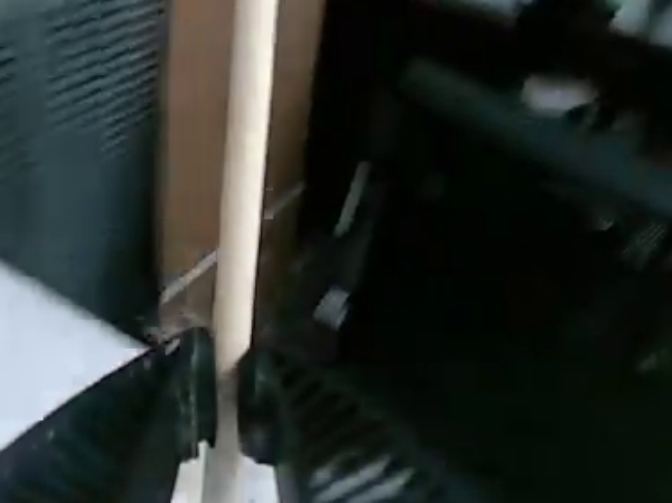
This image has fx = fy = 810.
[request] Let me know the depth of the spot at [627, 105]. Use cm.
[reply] 117.2 cm.
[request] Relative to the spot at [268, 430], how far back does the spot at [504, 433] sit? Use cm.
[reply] 64.3 cm.
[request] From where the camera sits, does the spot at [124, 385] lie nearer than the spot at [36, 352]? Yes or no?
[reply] Yes.
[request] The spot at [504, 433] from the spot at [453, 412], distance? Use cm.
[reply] 4.8 cm.
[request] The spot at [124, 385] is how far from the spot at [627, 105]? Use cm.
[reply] 116.7 cm.
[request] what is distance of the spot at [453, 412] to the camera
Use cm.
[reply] 77.5 cm.
